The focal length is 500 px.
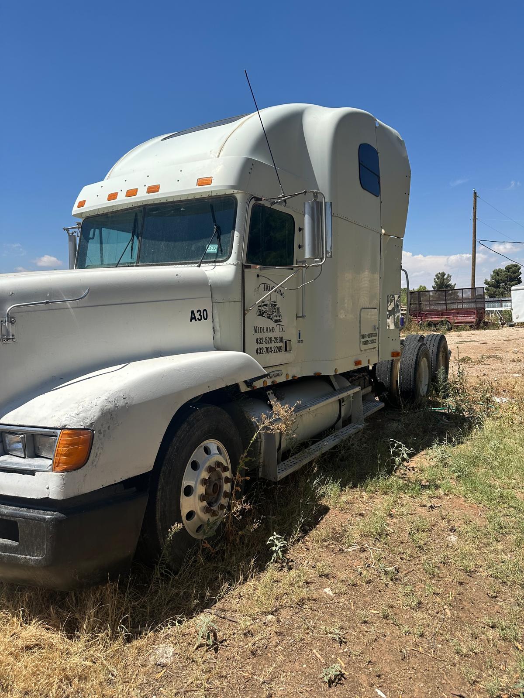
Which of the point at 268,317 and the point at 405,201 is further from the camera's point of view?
the point at 405,201

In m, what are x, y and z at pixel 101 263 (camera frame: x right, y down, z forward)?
(-1.52, -0.81, 4.73)

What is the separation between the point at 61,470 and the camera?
98.2 inches

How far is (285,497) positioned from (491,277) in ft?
245

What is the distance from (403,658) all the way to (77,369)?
2.44 meters

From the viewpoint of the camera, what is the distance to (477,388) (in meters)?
9.15

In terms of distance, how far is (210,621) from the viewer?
278cm

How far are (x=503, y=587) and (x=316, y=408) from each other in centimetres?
242

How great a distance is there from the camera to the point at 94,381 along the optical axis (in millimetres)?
2885

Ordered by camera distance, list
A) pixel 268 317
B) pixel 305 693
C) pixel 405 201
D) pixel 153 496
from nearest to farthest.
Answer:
pixel 305 693 < pixel 153 496 < pixel 268 317 < pixel 405 201

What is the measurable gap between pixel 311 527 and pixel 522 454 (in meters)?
2.83

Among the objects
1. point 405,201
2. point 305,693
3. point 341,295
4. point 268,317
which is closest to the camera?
point 305,693

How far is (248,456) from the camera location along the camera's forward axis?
4.05 metres

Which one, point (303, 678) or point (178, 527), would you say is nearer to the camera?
point (303, 678)

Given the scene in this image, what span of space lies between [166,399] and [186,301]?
40.4 inches

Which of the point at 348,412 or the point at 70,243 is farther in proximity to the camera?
the point at 348,412

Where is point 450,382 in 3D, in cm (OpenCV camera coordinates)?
(344, 61, 911)

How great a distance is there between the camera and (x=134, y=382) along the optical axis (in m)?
2.85

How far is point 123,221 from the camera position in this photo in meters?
4.68

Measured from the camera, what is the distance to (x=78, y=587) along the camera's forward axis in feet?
8.80

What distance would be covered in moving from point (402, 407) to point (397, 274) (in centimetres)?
218

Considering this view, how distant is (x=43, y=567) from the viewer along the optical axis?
8.12 feet

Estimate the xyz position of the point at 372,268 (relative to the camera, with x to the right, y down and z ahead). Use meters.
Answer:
(1.42, -1.03, 6.39)
